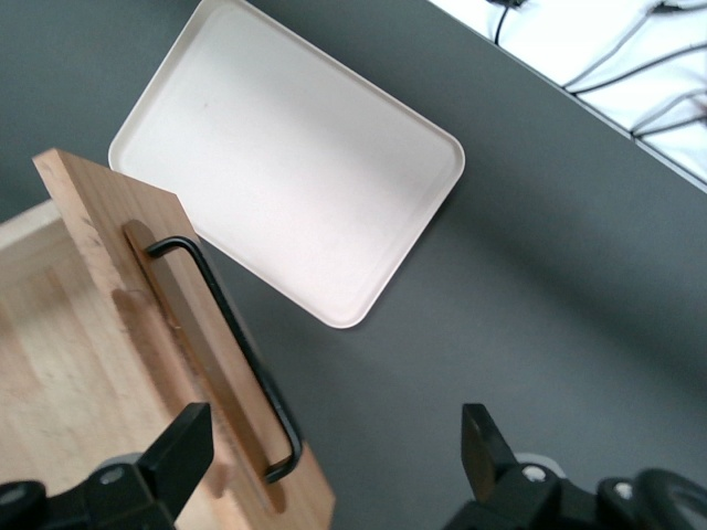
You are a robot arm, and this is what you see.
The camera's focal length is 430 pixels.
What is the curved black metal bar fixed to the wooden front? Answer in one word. Handle
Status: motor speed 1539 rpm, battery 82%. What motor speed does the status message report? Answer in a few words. 1539 rpm
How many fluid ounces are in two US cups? There are 16 US fluid ounces in two US cups.
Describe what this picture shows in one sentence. A pale rectangular tray lies on a grey surface beside an open wooden drawer with a black handle, with black gripper parts at the bottom of the view.
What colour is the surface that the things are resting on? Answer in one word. Grey
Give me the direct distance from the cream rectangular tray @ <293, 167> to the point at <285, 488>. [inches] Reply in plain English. The distance from the cream rectangular tray @ <293, 167> to the point at <285, 488> is 14.3 inches.
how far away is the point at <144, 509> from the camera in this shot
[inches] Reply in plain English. The distance from the camera to the point at <144, 509> is 3.1 inches.
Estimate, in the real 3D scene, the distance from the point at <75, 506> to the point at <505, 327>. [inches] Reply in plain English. A string stretched from the point at <75, 506> to the point at <505, 327> would measure 19.2 inches.
